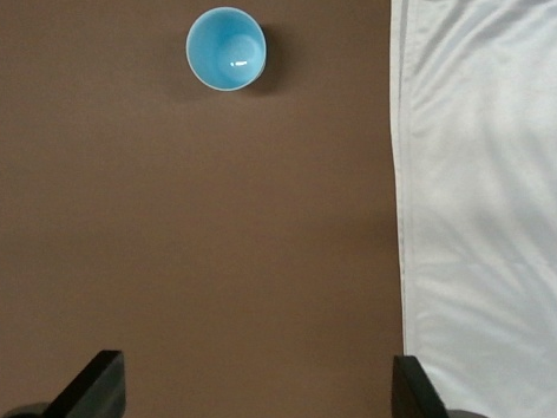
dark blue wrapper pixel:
No dark blue wrapper in view.
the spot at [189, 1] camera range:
50.3 centimetres.
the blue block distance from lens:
Not in frame.
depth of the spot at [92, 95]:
53.5 centimetres.
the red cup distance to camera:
Not in the image.
